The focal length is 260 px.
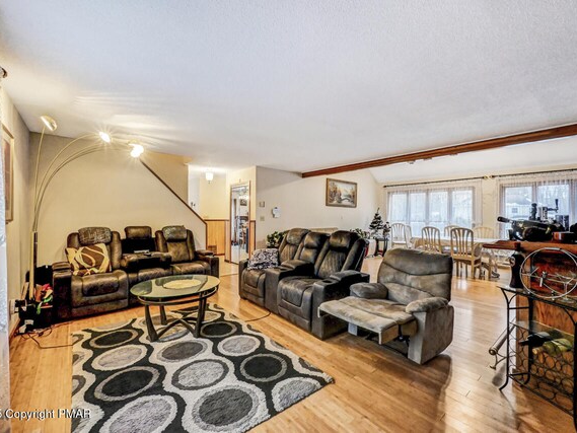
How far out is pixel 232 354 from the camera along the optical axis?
2454 mm

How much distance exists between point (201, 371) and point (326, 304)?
1215mm

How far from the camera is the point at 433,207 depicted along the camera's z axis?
7778 mm

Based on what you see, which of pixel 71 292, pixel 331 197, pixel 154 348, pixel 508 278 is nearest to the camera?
pixel 154 348

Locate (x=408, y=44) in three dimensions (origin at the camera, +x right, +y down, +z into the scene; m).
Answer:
(0.77, -1.11, 1.68)

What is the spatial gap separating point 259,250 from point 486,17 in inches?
138

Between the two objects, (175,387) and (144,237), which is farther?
(144,237)

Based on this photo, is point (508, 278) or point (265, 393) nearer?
point (265, 393)

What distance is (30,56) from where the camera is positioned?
74.7 inches

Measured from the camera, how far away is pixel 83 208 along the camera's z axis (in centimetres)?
417

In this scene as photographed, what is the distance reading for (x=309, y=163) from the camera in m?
5.71

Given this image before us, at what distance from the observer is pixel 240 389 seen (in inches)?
77.7

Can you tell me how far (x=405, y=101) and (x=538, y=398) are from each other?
265 cm

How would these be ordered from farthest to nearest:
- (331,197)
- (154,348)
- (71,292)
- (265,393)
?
1. (331,197)
2. (71,292)
3. (154,348)
4. (265,393)

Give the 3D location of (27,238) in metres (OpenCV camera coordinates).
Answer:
(-3.64, 0.31, 3.65)

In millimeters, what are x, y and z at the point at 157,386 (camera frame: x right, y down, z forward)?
(-1001, 1303, 2001)

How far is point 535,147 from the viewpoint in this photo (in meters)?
5.48

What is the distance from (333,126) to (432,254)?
1.89 meters

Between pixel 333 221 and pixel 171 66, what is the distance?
636 cm

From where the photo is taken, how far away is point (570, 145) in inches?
202

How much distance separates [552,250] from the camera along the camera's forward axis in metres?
1.90

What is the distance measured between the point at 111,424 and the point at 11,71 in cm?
276
